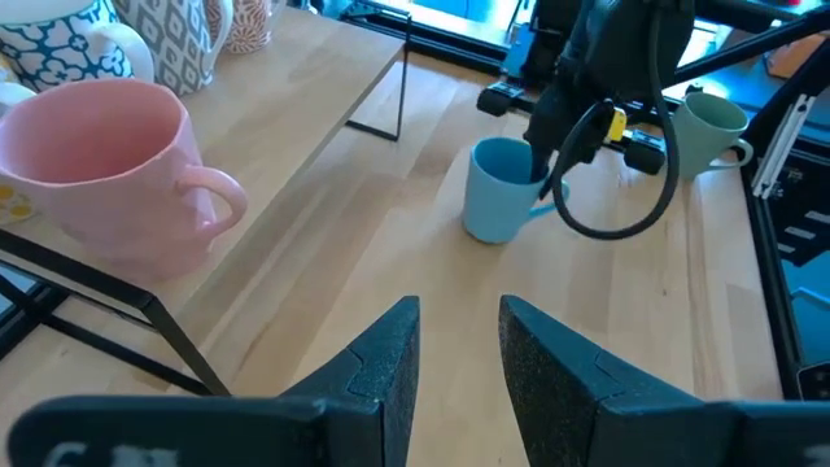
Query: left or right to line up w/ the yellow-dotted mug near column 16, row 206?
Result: left
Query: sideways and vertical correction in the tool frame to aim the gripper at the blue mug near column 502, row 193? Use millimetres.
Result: 76 right, 51 down
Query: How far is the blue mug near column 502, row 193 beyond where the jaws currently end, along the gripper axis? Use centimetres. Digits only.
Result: 33.3
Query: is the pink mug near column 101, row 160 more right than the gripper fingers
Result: no
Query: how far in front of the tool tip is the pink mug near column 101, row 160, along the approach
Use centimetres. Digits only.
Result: 15.2
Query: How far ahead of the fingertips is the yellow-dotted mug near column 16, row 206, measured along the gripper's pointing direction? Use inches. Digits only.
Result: 6.5
